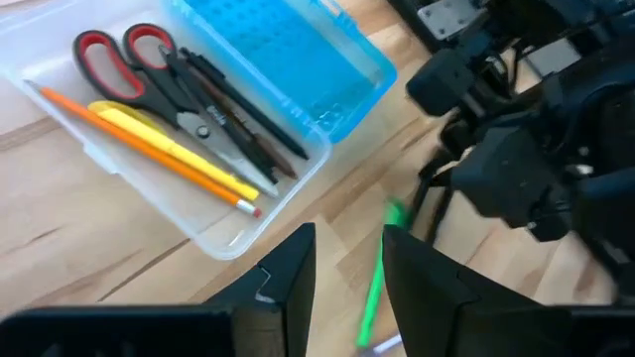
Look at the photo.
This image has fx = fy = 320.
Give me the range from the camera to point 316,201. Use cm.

30.3 centimetres

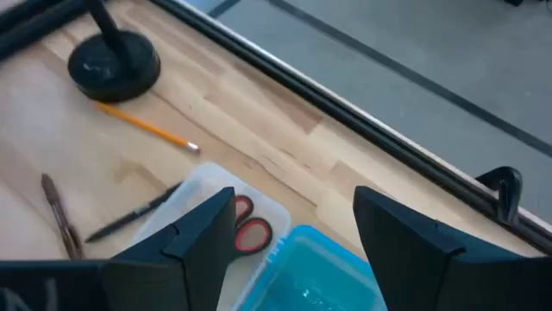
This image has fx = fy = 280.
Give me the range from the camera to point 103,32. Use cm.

41.0 centimetres

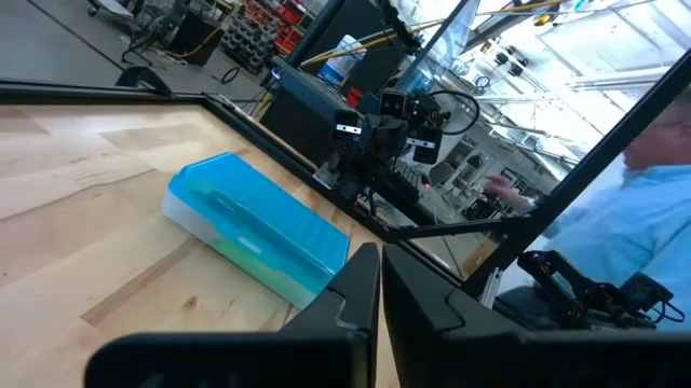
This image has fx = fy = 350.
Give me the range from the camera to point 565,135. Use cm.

319.3 centimetres

